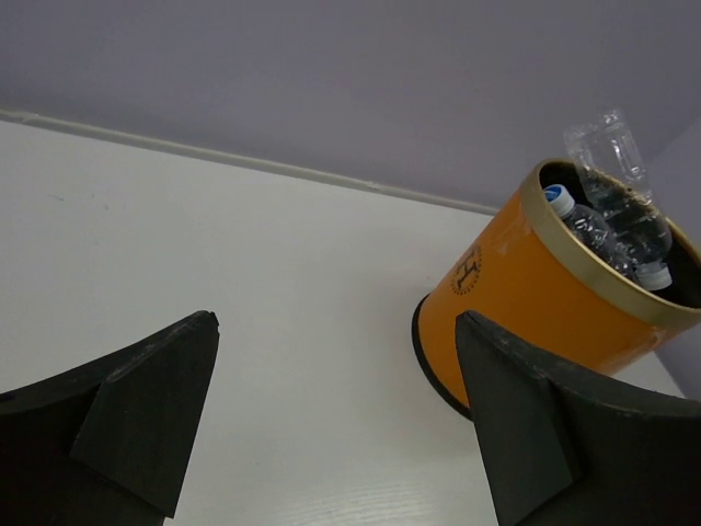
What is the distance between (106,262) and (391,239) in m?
0.411

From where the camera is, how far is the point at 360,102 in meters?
0.689

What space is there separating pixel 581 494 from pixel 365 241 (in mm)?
612

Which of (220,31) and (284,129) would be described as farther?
(284,129)

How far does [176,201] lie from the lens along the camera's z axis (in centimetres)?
58.7

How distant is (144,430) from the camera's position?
0.318 ft

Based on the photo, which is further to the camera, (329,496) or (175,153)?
(175,153)

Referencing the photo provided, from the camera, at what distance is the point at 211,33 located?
0.573m

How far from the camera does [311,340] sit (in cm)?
52.0

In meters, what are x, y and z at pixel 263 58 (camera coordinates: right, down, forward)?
(-0.129, -0.302, 0.610)

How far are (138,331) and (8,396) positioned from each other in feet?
1.337

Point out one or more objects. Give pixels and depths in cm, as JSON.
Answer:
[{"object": "orange cylindrical bin", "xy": [526, 297], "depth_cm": 42.6}]

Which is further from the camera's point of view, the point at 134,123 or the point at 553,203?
the point at 134,123

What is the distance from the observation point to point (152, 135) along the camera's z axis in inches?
26.48

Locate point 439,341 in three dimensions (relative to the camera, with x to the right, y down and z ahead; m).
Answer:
(0.107, 0.090, 0.535)

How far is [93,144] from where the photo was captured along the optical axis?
1.977 feet

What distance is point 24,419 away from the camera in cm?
6.2

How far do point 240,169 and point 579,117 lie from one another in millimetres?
619
